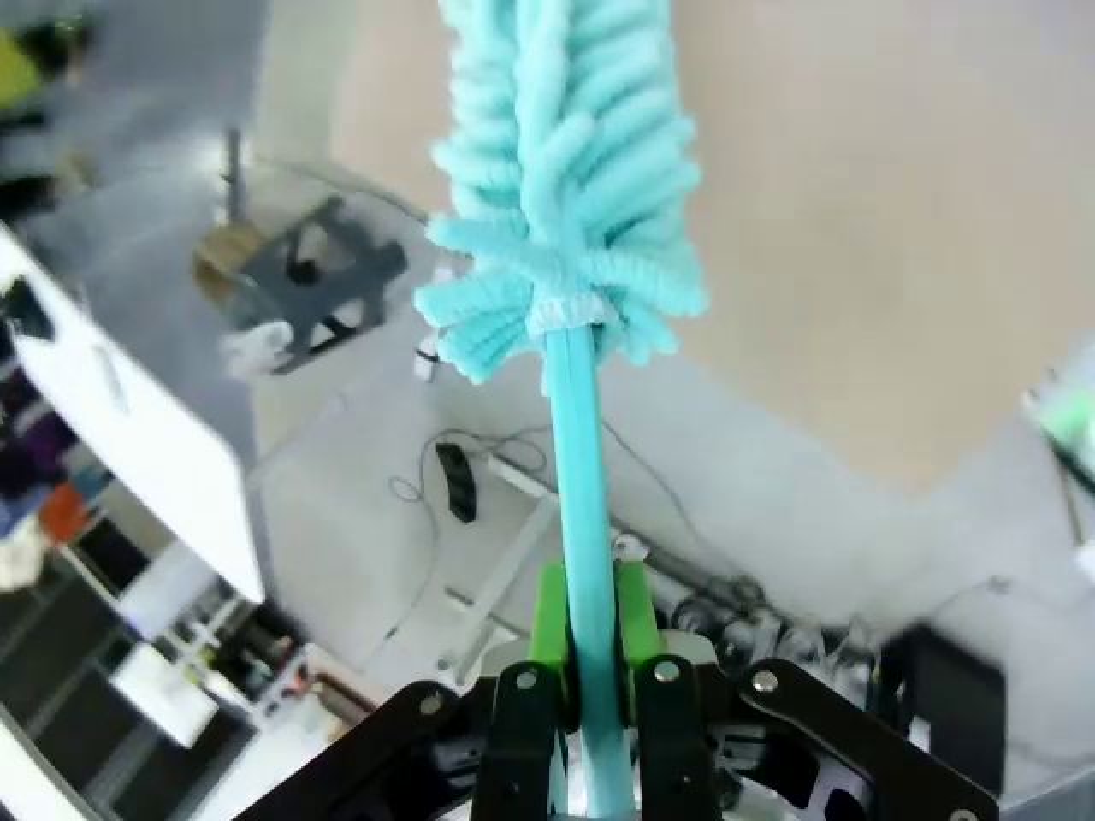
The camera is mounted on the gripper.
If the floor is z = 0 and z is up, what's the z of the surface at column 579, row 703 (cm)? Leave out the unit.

35.7

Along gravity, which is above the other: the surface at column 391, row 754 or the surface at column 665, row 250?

surface at column 391, row 754

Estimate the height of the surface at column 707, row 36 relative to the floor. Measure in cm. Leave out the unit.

0.0

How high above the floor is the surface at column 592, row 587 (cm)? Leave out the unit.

34.1

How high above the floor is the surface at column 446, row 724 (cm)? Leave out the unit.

37.9

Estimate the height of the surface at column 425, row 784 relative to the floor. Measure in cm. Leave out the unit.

38.8

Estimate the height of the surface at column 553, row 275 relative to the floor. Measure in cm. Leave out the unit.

31.2

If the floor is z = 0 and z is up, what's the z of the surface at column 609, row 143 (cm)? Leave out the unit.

28.7

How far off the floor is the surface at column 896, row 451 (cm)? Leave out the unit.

0.0

